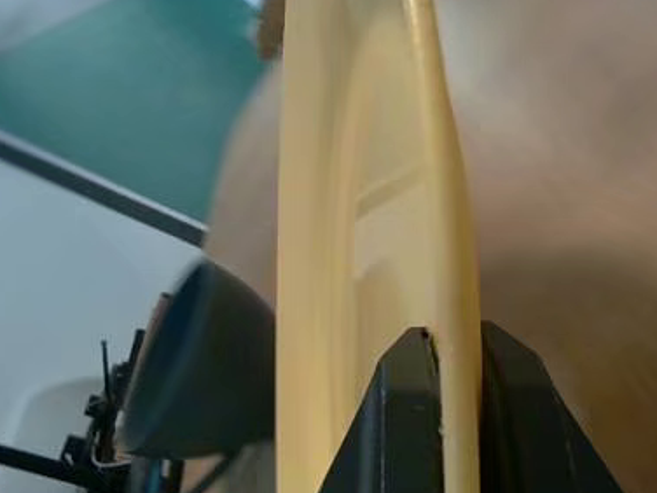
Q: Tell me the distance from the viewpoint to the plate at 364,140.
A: 17.9 cm
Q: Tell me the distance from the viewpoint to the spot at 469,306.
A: 7.8 cm
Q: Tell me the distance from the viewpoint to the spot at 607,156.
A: 22.2 cm
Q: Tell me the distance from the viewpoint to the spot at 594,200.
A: 21.8 cm
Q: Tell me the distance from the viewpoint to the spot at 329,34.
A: 18.2 cm
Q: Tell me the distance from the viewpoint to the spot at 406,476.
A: 6.9 cm
